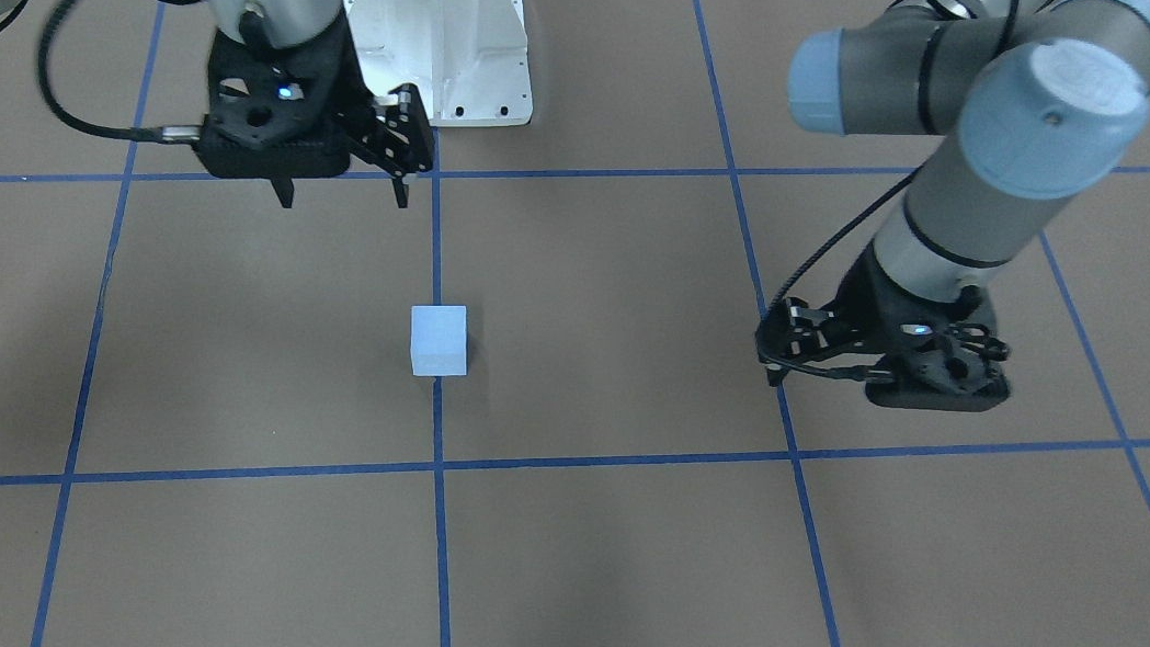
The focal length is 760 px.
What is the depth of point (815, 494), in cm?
84.4
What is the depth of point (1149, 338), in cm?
95.2
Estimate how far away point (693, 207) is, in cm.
100.1
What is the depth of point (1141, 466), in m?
0.877
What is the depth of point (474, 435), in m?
0.848
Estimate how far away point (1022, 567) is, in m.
0.817
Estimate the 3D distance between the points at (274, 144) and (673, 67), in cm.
85.3
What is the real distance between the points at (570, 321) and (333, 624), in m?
0.435
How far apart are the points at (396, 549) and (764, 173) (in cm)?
69.4
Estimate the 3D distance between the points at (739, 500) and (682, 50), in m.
0.675
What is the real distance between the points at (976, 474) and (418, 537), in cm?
63.2
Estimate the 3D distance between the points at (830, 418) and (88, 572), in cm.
82.8
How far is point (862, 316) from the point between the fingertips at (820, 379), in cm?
13.6
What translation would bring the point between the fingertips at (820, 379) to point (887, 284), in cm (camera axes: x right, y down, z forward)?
-1.8, -6.6, -14.5
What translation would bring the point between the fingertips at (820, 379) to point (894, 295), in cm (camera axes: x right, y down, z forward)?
-1.5, -5.9, -14.9
